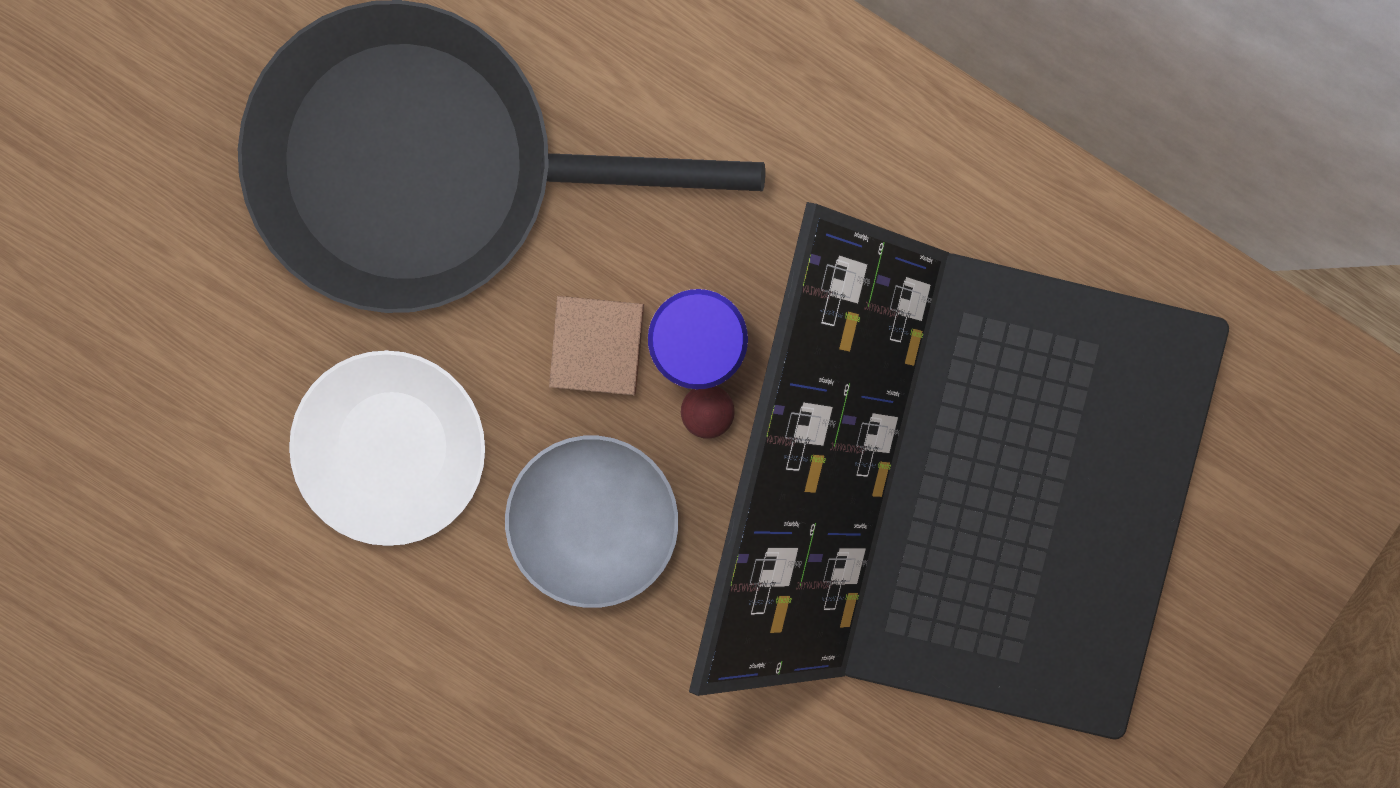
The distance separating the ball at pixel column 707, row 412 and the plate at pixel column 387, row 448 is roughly 0.9 ft.
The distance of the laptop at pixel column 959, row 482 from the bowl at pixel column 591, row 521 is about 1.0 ft.
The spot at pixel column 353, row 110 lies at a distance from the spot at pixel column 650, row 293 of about 0.9 ft.
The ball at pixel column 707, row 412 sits 4.1 ft from the camera.
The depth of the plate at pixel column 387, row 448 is 4.3 ft.
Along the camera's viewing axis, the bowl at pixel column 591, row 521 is 4.3 ft out.
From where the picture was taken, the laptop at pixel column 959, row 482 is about 4.2 ft away.
